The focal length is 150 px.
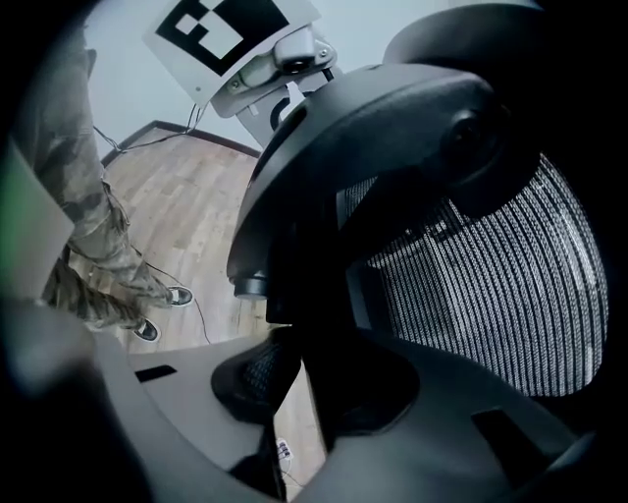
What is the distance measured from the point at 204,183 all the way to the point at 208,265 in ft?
2.40

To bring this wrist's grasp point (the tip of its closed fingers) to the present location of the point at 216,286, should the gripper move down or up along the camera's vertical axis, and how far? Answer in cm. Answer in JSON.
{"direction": "down", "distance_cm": 15.9}

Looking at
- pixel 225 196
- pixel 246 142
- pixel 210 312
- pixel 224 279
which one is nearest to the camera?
pixel 210 312

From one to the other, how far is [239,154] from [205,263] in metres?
1.27

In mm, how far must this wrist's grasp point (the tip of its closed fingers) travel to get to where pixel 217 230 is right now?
1068

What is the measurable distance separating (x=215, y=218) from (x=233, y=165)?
2.246ft

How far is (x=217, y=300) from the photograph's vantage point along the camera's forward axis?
74.0 cm

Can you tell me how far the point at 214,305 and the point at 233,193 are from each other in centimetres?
89.3

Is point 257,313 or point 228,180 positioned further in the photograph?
point 228,180

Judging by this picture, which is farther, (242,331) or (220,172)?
(220,172)

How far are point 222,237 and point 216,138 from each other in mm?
1258

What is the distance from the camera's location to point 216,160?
45.46 inches

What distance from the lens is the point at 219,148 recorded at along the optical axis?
48.59 inches

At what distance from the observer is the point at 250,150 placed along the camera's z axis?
1409 millimetres

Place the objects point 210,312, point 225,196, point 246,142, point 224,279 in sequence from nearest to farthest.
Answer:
1. point 210,312
2. point 224,279
3. point 225,196
4. point 246,142

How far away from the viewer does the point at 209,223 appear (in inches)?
35.53

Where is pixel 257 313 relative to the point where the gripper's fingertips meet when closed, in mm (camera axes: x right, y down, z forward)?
(-346, 332, 721)

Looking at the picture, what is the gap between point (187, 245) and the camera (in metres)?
0.77

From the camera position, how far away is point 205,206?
0.93 m

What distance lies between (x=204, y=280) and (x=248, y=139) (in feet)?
4.94

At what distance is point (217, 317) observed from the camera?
69.7cm

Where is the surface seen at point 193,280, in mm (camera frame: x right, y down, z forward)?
(-706, 174, 710)

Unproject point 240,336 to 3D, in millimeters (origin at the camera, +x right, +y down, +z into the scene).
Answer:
(-422, 486, 718)

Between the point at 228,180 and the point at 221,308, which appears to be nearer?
the point at 221,308

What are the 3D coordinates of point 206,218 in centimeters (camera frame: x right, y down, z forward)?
(-77.3, -22.5, 90.2)

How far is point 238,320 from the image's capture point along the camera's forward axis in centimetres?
75.4
